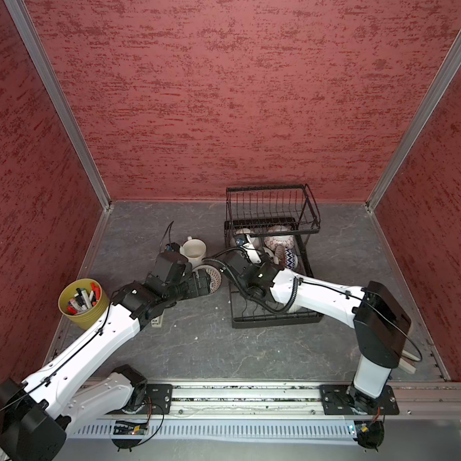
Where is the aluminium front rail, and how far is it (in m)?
(413, 400), 0.766 m
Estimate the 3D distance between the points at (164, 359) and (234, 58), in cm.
90.8
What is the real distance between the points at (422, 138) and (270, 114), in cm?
53.7
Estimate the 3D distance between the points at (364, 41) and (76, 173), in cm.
103.5
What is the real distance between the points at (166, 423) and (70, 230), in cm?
70.0
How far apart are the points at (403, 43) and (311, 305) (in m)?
0.799
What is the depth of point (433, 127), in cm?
92.1
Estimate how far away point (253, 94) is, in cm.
89.7
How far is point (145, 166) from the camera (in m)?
1.128
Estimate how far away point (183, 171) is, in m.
1.143
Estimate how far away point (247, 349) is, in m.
0.840
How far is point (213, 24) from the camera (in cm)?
75.2
